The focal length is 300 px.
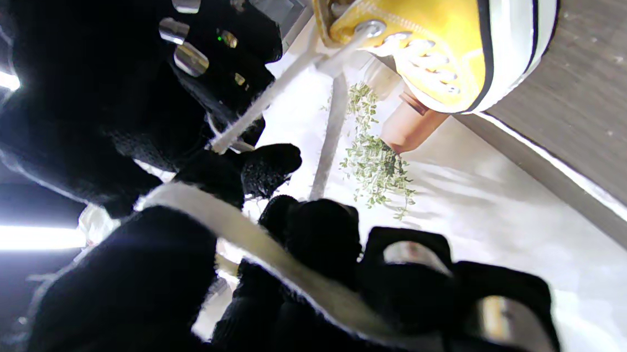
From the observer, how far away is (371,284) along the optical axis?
0.07 m

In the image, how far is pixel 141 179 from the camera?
0.352 ft

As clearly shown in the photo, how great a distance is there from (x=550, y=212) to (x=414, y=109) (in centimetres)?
24.0

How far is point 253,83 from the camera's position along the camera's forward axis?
0.13 meters

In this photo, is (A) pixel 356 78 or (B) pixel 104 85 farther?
(A) pixel 356 78

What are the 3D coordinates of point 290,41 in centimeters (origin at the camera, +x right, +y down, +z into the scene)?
(-5.1, -29.9, 68.0)

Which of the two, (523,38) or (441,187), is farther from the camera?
(441,187)

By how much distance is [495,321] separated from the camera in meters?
0.06

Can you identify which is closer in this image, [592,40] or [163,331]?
[163,331]

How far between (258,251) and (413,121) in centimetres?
47.9

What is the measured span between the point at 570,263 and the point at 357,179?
322 millimetres

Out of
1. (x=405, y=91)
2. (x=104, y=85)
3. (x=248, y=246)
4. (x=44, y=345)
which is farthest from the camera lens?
(x=405, y=91)

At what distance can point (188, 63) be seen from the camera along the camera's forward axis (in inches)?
4.69

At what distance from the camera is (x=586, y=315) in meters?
0.33

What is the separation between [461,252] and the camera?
429 millimetres

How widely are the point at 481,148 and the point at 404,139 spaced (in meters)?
0.12

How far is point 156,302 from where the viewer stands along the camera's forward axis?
0.182 feet

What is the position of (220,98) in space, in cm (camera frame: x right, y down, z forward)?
(-3.7, -3.1, 12.3)

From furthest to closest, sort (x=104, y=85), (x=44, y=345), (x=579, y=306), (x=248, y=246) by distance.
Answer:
1. (x=579, y=306)
2. (x=104, y=85)
3. (x=248, y=246)
4. (x=44, y=345)

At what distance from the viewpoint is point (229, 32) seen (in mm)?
133

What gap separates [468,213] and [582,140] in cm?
24.8

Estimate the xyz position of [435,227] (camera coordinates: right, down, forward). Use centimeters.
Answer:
(18.8, 7.9, 45.8)

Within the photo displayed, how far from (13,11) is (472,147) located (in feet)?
1.58
